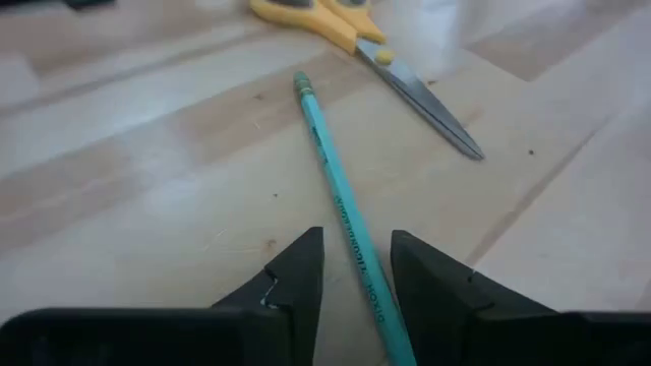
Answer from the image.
Question: Can you tell me which is farther away, pixel (439, 83) or pixel (617, 218)?
Answer: Pixel (439, 83)

Question: What depth does the camera see the teal pencil @ (341, 203) at, in centimeters? Roughly is fine.
Answer: 11 cm

Question: Calculate the distance from pixel (439, 83) to the teal pencil @ (341, 203). Answer in centimeters. Roughly is fine.
Answer: 10 cm

